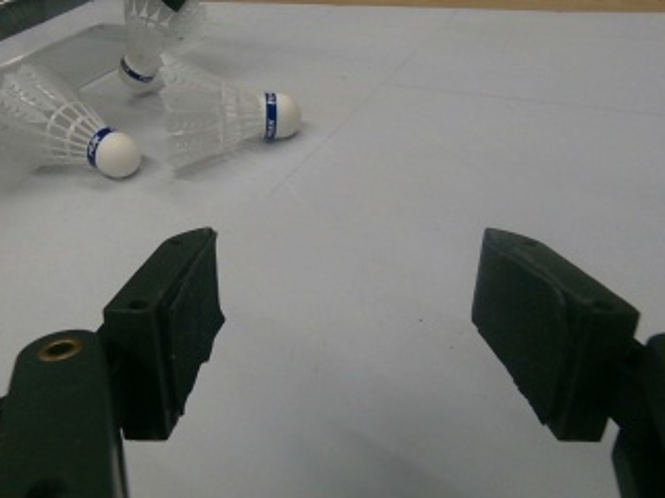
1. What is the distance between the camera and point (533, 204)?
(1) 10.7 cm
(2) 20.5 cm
(2) 20.5 cm
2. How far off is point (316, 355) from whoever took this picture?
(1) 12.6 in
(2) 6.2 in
(2) 6.2 in
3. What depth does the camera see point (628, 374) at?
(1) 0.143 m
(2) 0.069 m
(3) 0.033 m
(2) 0.069 m
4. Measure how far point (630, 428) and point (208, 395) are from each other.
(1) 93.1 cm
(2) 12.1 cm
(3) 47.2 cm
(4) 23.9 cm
(2) 12.1 cm
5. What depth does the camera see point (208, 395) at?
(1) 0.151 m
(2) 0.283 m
(1) 0.151 m
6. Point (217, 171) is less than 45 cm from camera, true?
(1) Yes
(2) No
(1) Yes
